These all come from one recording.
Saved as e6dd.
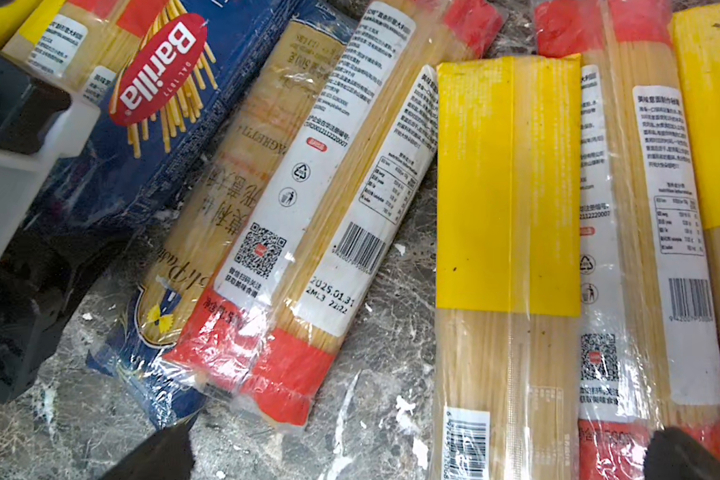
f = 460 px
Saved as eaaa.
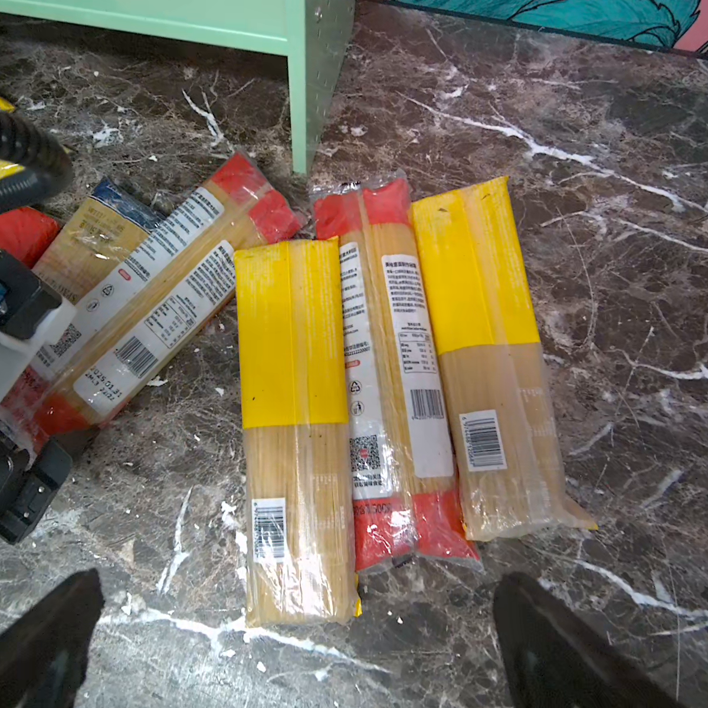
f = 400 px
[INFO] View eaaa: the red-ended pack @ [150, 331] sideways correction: Left: 109 mm.
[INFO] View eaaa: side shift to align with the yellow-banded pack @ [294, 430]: Right: 2 mm.
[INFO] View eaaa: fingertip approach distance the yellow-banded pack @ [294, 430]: 173 mm.
